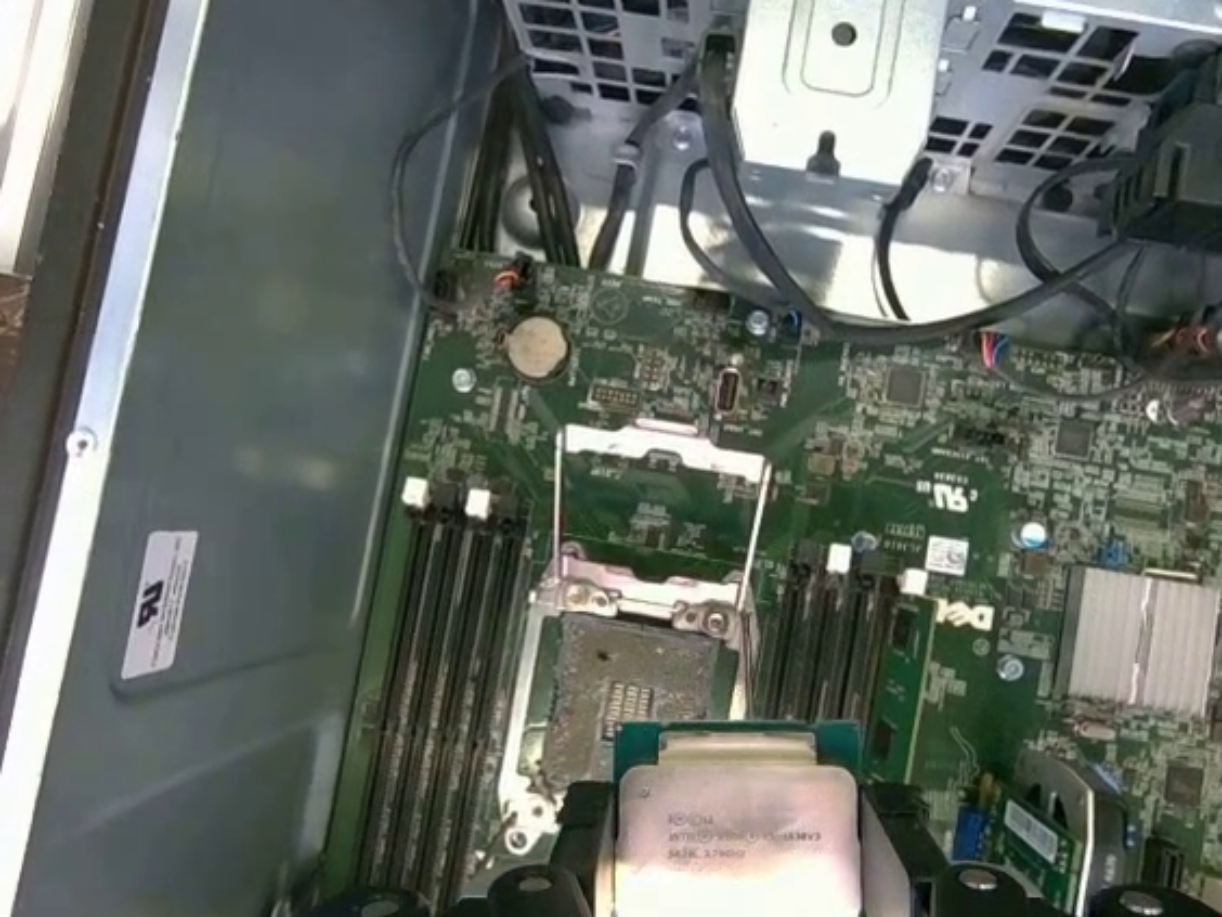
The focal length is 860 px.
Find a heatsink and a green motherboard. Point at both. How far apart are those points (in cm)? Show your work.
Heatsink: pixel (1138, 647), depth ~ 26.9 cm
Green motherboard: pixel (921, 536), depth ~ 28.3 cm
Gap across the image ~ 7.3 cm
Depth gap = 28.3 - 26.9 = 1.4 cm
Straight-line distance = sqrt(gap across the image**2 + depth gap**2) = sqrt(7.3**2 + 1.4**2) = 7.4 cm
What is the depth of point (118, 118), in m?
0.142
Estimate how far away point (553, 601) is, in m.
0.281
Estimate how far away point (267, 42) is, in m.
0.171
